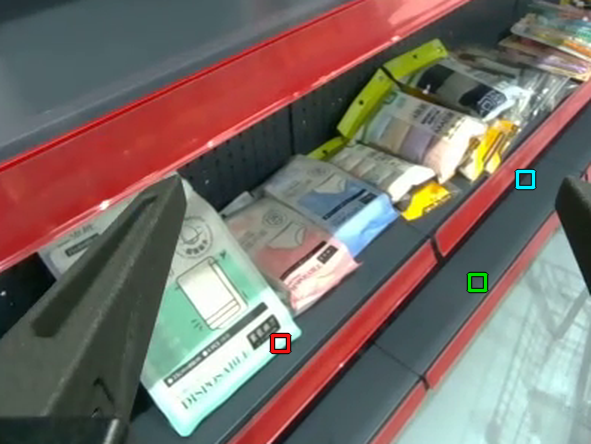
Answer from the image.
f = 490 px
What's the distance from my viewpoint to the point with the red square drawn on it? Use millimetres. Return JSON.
{"value_mm": 594}
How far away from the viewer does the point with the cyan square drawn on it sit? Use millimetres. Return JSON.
{"value_mm": 1294}
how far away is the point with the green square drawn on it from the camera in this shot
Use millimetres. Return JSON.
{"value_mm": 1100}
